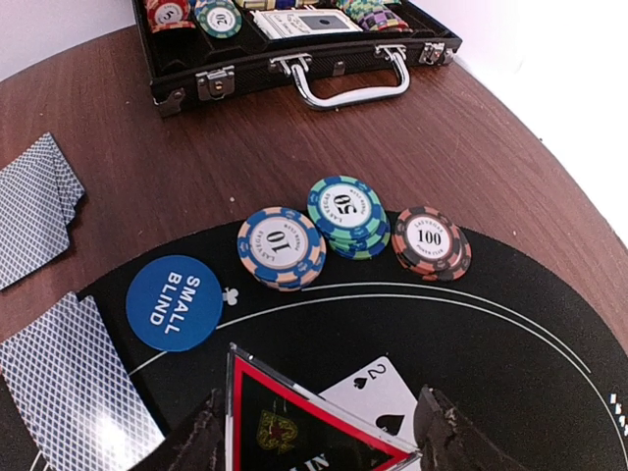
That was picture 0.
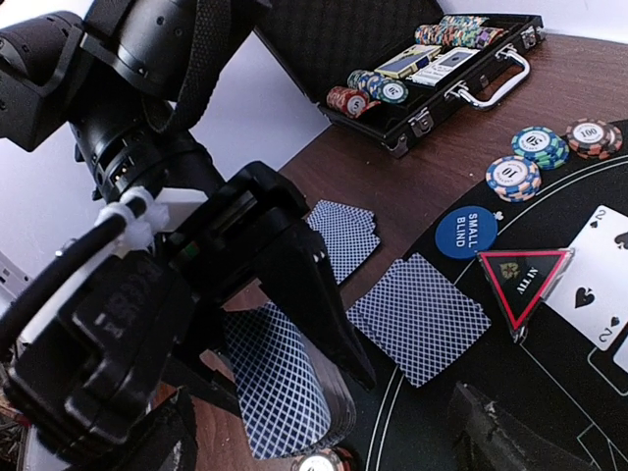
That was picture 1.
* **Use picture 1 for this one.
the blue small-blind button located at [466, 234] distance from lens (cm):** 22.8
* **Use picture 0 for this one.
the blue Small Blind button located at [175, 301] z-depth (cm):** 14.6
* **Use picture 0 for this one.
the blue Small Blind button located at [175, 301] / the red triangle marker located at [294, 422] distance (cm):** 8.9
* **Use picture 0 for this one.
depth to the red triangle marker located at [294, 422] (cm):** 8.5
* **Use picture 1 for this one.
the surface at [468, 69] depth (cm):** 31.4
